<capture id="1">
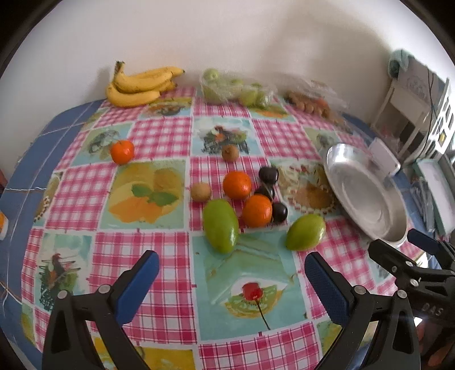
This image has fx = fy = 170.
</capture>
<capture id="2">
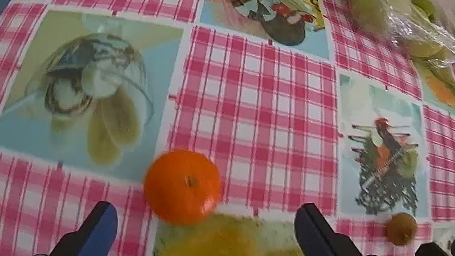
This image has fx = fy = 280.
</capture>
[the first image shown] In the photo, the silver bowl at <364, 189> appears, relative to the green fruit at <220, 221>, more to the right.
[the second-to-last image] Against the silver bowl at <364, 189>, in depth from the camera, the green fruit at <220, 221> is closer.
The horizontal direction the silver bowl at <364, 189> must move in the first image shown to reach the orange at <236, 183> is left.
